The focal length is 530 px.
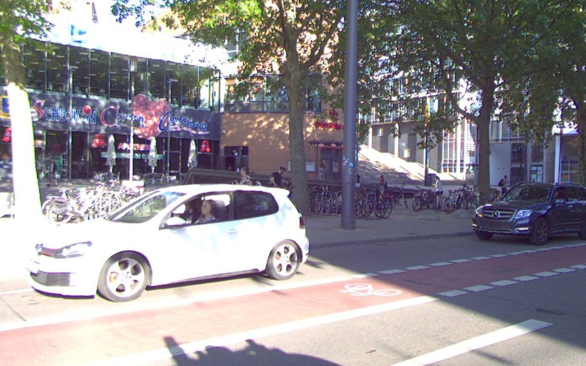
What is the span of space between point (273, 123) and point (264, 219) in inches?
1471

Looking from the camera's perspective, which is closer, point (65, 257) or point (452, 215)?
point (65, 257)

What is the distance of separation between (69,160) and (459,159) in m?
49.7

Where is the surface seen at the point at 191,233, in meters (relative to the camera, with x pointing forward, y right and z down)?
(7.33, -1.39, 0.67)

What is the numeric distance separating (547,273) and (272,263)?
15.3 feet

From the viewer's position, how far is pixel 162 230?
710cm

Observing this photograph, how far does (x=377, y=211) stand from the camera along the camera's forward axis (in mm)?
22824

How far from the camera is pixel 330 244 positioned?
12.6 metres

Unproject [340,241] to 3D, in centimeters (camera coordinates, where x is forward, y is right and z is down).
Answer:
(1280, 113, 135)

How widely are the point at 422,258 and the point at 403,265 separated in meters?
1.03

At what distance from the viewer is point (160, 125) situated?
43301 millimetres

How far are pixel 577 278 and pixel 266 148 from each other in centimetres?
3746

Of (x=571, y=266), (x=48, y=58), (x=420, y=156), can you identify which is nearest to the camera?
(x=571, y=266)

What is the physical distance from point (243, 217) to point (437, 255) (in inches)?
197

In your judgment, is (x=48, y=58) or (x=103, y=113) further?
(x=48, y=58)

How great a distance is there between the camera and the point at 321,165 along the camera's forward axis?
4472 cm

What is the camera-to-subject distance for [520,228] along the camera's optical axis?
13.5 metres

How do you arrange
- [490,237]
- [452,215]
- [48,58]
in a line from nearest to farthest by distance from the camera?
[490,237]
[452,215]
[48,58]

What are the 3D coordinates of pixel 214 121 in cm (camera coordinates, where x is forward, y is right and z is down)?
(4623, -684, -511)

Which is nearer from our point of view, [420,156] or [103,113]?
[103,113]

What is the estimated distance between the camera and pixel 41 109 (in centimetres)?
3796

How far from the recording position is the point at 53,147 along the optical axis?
38.5 metres

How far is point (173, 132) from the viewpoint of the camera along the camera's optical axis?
1735 inches
